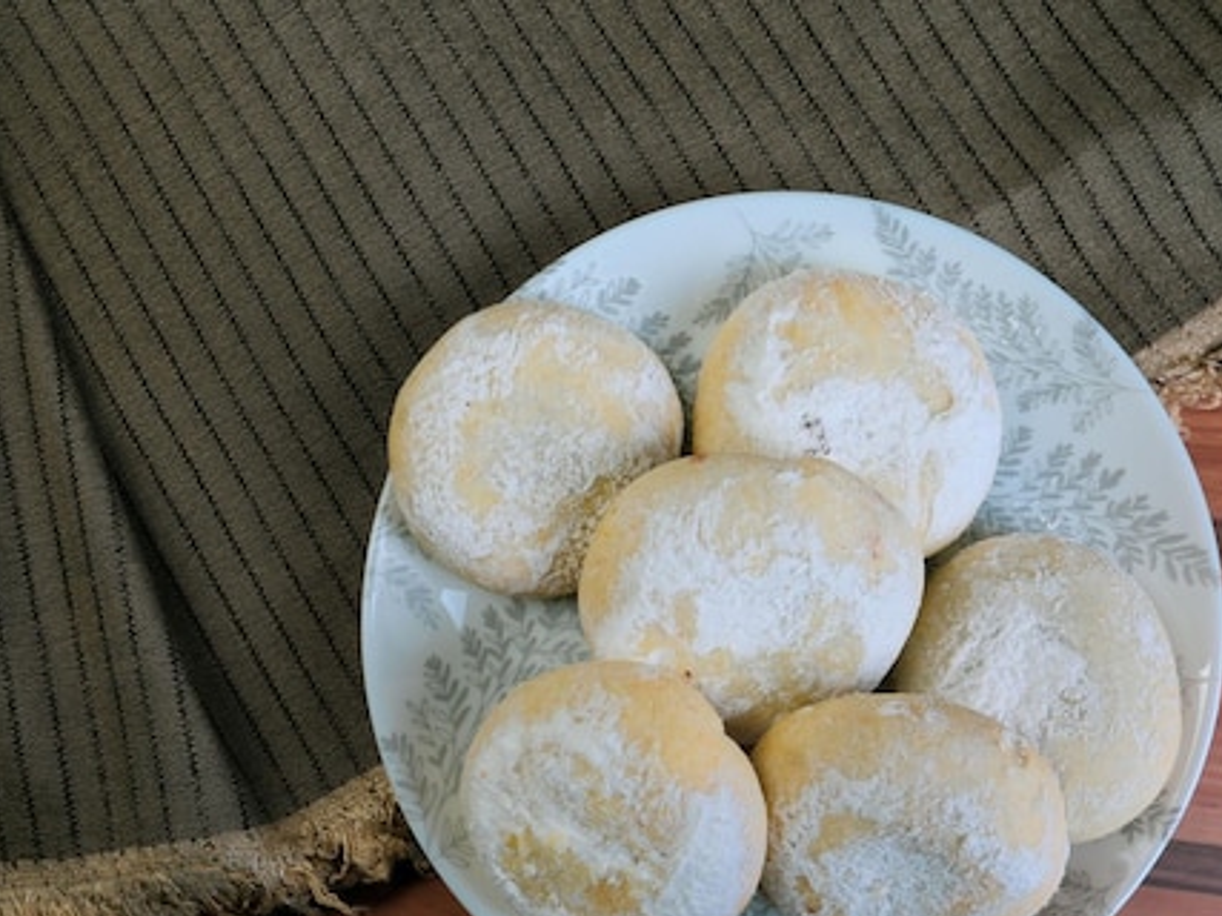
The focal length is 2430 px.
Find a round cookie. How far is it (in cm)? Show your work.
Pixel: (754, 582)
Edges: (582, 571), (920, 593)
Size in pixels = sqrt((920 - 582)^2 + (593 - 571)^2) = 339 px
True size ≈ 6.7 cm
Depth = focal length * true size / size in pixels = 2430 * 6.7 / 339 = 48.0 cm
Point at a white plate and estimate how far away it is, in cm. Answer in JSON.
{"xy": [1043, 485], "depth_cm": 52.9}
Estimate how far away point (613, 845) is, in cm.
47.8
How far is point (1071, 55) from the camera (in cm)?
57.2
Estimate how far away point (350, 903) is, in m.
0.560
